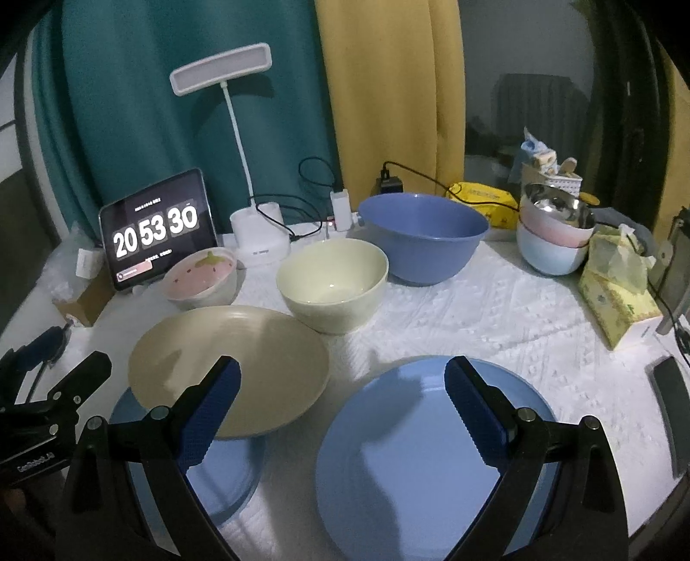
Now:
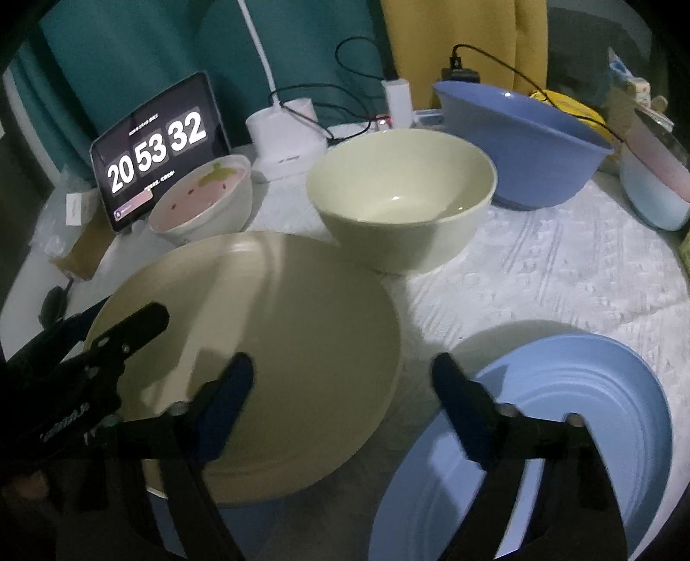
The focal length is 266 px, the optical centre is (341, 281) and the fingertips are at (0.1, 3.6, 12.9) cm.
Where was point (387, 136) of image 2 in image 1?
[326, 244]
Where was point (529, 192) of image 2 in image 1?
[423, 275]
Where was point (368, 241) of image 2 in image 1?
[312, 314]
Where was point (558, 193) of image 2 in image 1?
[443, 274]
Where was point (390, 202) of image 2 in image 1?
[328, 288]
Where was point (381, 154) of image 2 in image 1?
[322, 257]
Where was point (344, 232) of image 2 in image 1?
[297, 308]
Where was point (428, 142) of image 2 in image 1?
[352, 248]
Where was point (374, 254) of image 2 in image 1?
[316, 321]
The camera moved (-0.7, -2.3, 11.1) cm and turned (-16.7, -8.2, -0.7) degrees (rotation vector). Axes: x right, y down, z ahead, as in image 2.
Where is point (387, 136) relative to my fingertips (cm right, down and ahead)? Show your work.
Match in image 1: (326, 244)
Lens distortion: too large to triangulate
Depth by eye: about 18.1 cm
Right of the camera: about 3.5 cm
Down from the camera: about -11.2 cm
From the fingertips = (right, down, depth) - fingertips = (3.5, -11.2, 18.1) - (0.1, 3.6, 12.9) = (3.4, -14.8, 5.2) cm
If I closed now, would that point be between the fingertips? no
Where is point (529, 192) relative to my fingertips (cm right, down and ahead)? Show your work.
Match in image 1: (423, 275)
Lens distortion: too large to triangulate
Depth by eye: about 15.2 cm
Right of the camera: about 13.8 cm
Down from the camera: about -6.6 cm
From the fingertips = (right, down, depth) - fingertips = (13.8, -6.6, 15.2) - (0.1, 3.6, 12.9) = (13.7, -10.2, 2.3) cm
If I closed now, would that point be between the fingertips? no
